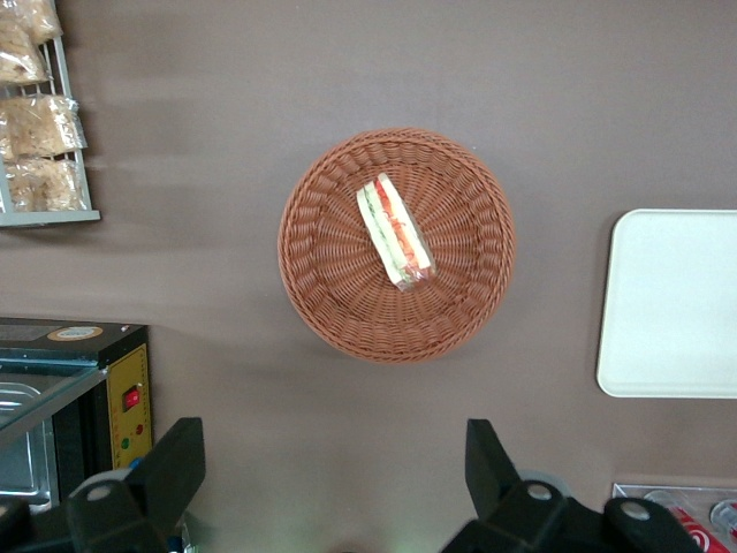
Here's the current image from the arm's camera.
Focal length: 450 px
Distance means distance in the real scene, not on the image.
How much distance lies between pixel (x=491, y=167) and pixel (x=647, y=31), point to point?
0.248m
i need the depth for pixel (x=232, y=194)
0.598m
Range to pixel (x=449, y=196)?
0.579m
Could you estimate how far pixel (x=469, y=530) is from the camera?
0.085m
What's the distance from my viewpoint to pixel (x=428, y=395)?
0.646m
Compute the norm of the vector from pixel (x=232, y=194) to pixel (x=449, y=196).
0.289m
Need depth of pixel (x=417, y=290) from the camera.
0.604m
